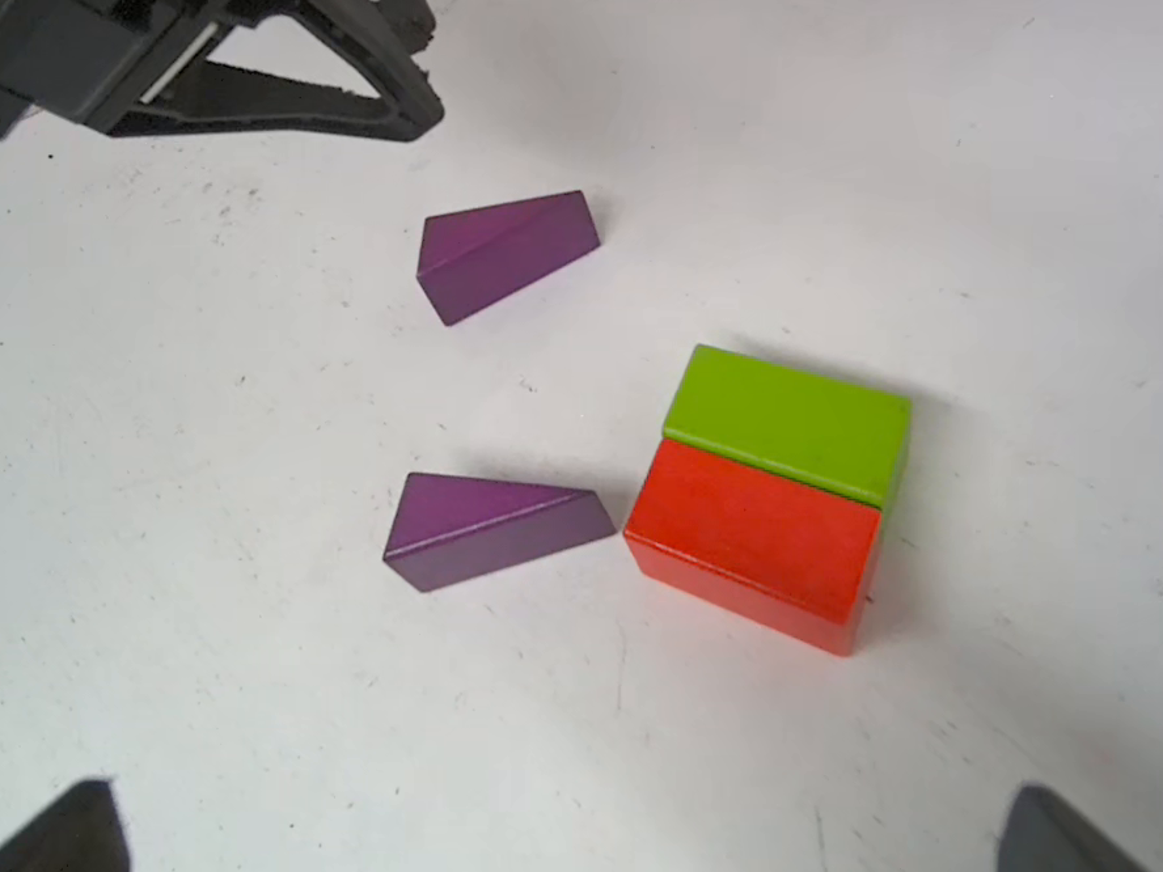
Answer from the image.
Prompt: the green block how wide
Measure in centimetres. Return JSON.
Response: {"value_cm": 2.8}

Prompt: How long is the green block please in centimetres? Return JSON.
Response: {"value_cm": 6.0}

Prompt: How far does the green block lie from the point of view of this shot in centimetres? Return JSON.
Response: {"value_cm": 23.6}

